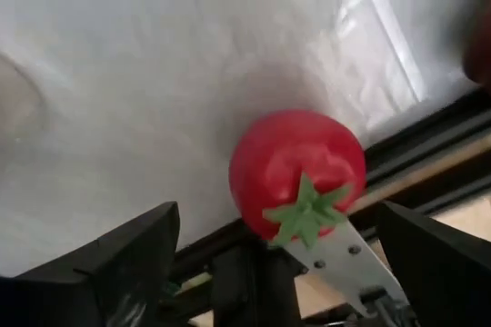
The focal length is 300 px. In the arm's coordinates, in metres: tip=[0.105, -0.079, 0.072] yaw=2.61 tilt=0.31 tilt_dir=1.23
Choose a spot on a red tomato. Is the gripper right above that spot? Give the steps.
Red tomato: at (295, 173)
Going straight down, the gripper lands at: (271, 166)
Error right in the image ~ 0.010 m
Error up in the image ~ -0.002 m
Image right, in the arm's axes = (cos(yaw), sin(yaw)) = (cos(2.61), sin(2.61)) = (-0.862, 0.507)
Image up, in the arm's axes = (-sin(yaw), cos(yaw)) = (-0.507, -0.862)
Move = error right * image right + error up * image up = 0.010 * (-0.862, 0.507) + (-0.002) * (-0.507, -0.862) = (-0.008, 0.007) m
Target = tip + move = (0.105, -0.079) + (-0.008, 0.007) = (0.097, -0.072) m
Length of the move = sqrt((-0.008)**2 + 0.007**2) = 0.011 m
Lined up (within 0.02 m)? 0.011 < 0.02, so yes
